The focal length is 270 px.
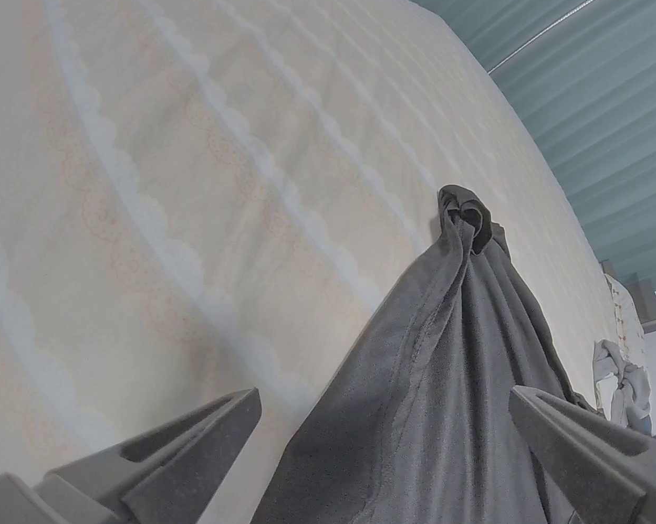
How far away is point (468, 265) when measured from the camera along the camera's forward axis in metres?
0.22

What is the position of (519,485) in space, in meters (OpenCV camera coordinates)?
(0.170, 0.216, 0.169)

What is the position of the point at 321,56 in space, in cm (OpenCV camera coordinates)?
(-1.4, -20.8, 23.8)

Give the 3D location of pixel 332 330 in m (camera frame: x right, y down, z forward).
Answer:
(0.002, 0.038, 0.151)

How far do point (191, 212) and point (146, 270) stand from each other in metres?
0.04

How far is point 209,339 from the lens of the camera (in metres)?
0.12

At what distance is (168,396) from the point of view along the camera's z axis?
4.02 inches

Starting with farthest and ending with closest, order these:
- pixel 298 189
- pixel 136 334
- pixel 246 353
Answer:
pixel 298 189 → pixel 246 353 → pixel 136 334

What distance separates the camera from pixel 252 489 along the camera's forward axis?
0.10 meters

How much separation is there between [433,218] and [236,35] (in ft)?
0.79

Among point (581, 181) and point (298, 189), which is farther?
point (581, 181)

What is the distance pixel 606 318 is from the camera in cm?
64.1

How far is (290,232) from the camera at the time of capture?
0.16m

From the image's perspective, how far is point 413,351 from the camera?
168 mm

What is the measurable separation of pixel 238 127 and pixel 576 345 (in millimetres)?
608

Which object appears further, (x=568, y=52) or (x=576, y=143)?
(x=576, y=143)

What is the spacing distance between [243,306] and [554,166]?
1.61 metres

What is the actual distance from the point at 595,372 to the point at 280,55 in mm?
769

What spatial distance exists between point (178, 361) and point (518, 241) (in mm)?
410

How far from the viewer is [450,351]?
0.18m

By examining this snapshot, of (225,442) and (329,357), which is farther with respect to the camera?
(329,357)

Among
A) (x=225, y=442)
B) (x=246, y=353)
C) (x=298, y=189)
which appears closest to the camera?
(x=225, y=442)

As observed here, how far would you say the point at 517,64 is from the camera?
91.4 centimetres
